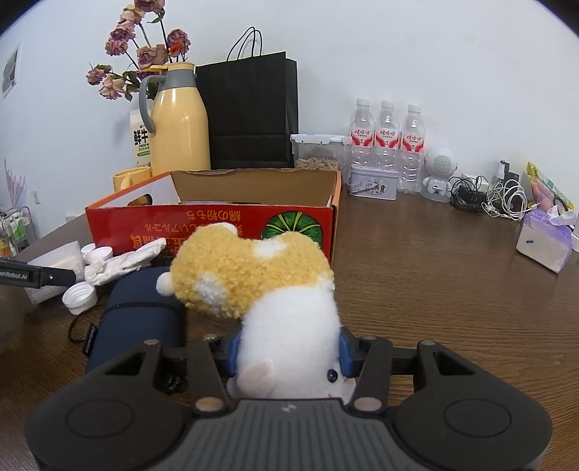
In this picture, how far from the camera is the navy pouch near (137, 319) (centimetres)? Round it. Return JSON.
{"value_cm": 17}

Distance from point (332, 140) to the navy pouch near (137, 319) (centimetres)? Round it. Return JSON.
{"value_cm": 49}

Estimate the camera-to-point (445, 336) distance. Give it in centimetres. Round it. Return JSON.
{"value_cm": 20}

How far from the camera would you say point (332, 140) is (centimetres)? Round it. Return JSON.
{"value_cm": 51}

